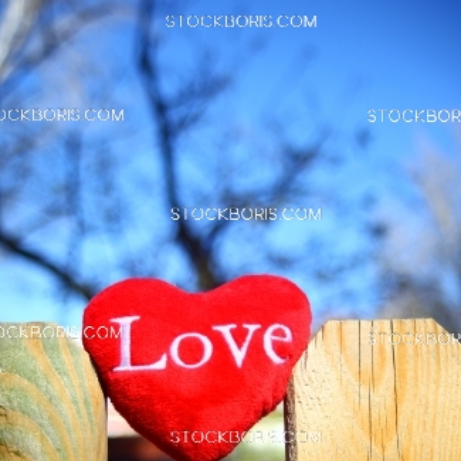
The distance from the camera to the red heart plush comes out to 567 millimeters.
